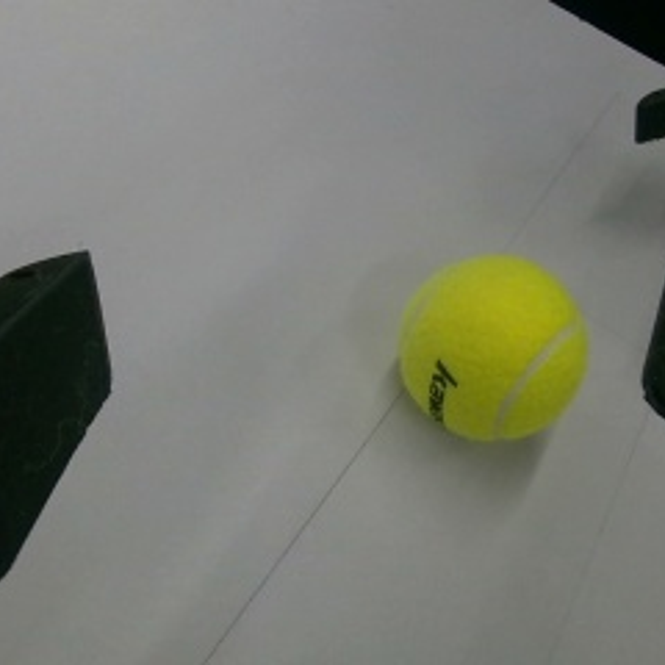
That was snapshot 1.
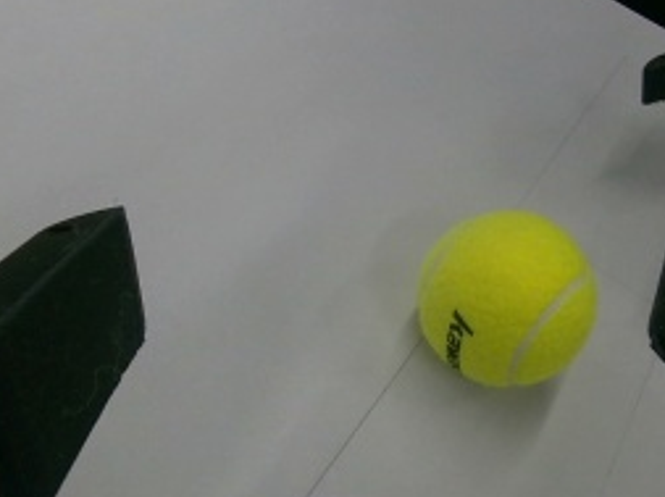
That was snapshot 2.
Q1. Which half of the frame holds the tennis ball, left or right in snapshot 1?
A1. right

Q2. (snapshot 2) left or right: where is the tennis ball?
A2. right

